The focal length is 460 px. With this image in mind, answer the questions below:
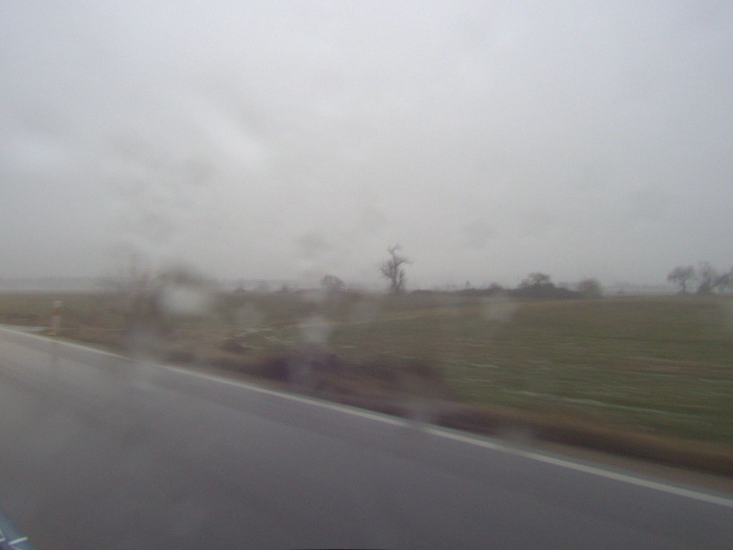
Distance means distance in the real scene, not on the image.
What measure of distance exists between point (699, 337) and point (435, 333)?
13955 mm

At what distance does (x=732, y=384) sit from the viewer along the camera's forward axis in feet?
39.8

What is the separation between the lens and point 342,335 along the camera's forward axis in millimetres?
23606

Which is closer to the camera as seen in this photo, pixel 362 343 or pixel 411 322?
pixel 362 343

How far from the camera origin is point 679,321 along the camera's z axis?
37.6 meters

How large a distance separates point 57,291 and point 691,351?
23691mm

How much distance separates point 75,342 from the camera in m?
13.8

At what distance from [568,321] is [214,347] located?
26530 millimetres

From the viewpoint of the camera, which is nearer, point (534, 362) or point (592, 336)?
point (534, 362)

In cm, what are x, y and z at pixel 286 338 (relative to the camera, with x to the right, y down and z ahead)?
(-392, 302, 2209)

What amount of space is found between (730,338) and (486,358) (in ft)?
49.1

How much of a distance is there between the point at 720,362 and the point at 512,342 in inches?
305

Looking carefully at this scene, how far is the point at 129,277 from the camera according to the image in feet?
60.6

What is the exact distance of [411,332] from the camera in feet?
85.1

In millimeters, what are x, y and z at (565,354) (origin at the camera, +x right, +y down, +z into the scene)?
(7298, 2831, 17246)

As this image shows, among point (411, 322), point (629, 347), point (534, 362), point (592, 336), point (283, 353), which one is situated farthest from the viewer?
point (411, 322)

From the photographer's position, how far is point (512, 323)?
109 feet

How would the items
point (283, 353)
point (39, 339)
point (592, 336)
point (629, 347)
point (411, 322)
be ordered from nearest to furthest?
point (39, 339)
point (283, 353)
point (629, 347)
point (592, 336)
point (411, 322)

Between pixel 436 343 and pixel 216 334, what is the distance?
10.8 metres

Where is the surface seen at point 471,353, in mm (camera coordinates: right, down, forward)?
(4090, 2973, 18134)

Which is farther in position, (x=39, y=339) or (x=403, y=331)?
(x=403, y=331)

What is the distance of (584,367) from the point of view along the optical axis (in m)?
14.8

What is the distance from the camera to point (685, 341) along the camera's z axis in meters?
22.8
